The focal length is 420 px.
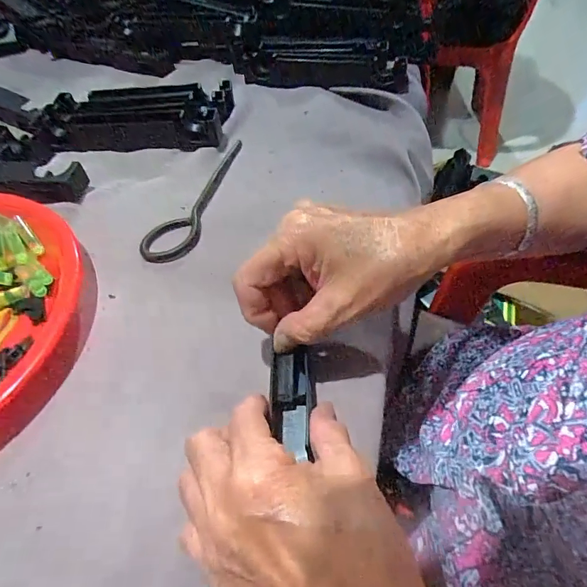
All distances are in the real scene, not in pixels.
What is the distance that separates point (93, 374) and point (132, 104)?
309 millimetres

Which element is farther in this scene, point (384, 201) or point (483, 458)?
point (384, 201)

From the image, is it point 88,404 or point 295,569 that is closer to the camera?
point 295,569

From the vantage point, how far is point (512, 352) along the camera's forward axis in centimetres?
32.3

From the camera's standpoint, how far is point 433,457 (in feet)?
0.995

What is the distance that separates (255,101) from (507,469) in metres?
0.451

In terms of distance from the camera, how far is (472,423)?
0.940 ft

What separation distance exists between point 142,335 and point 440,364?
259mm

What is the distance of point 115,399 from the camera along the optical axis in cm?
27.6

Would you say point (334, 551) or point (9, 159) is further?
point (9, 159)

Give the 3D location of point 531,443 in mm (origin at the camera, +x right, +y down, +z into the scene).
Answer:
(131, 83, 232)

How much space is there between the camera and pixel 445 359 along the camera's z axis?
386 mm

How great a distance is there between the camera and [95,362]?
11.44 inches

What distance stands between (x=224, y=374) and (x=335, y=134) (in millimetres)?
291

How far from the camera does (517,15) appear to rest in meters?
1.096

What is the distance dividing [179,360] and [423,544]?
0.204 metres

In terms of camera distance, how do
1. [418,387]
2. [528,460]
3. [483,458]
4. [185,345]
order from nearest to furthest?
[528,460]
[483,458]
[185,345]
[418,387]

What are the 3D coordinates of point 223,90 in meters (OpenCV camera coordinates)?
(-0.076, -0.222, 0.459)

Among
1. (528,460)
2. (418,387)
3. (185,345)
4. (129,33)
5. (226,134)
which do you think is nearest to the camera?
(528,460)

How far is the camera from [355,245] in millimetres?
226

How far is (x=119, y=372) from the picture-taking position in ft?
0.941

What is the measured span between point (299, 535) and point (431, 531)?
0.151 meters

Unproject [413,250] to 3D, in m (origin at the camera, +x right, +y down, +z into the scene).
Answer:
(0.064, -0.023, 0.225)
